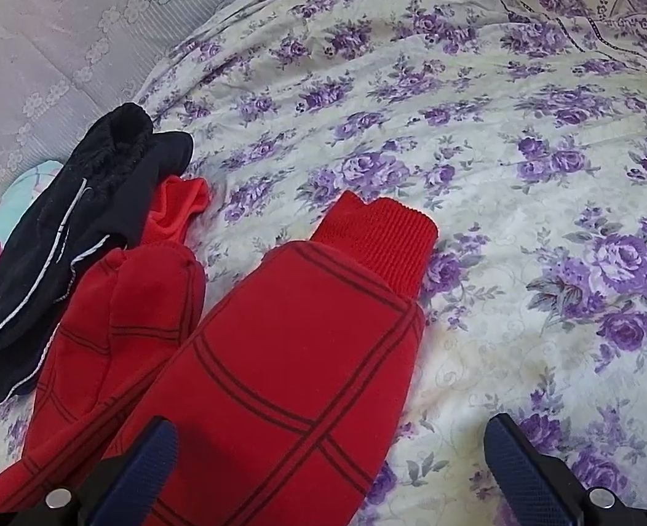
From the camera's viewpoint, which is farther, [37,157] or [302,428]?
[37,157]

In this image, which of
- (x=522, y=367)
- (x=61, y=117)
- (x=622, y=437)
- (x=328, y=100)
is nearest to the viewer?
(x=622, y=437)

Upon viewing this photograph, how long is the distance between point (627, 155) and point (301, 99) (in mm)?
316

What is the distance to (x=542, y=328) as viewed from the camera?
4.45 inches

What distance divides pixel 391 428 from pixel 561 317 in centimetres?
7.1

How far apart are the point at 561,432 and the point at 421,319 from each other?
0.062m

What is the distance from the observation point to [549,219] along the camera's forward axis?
145 mm

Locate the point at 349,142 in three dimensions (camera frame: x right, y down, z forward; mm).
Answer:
(19, -91, 275)

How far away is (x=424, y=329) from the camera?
131 millimetres

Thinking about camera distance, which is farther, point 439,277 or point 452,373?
point 439,277

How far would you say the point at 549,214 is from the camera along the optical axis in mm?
147

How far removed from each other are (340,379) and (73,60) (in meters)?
0.688

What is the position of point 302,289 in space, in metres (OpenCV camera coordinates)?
(-0.007, 0.009, 0.126)

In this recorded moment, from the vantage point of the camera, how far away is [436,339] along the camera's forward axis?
13.0cm

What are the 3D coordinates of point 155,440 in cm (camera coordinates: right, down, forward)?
(-4.6, 4.6, 8.6)

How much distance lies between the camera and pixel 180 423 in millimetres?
104

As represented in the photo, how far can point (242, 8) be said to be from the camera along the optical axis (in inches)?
17.25

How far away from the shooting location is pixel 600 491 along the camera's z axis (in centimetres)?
5.5

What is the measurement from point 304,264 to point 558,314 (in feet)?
0.300

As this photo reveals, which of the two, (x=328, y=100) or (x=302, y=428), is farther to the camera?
(x=328, y=100)

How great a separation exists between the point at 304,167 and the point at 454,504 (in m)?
0.239

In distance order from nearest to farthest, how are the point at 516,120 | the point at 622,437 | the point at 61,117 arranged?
the point at 622,437 < the point at 516,120 < the point at 61,117

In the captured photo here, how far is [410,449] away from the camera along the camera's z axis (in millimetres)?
105
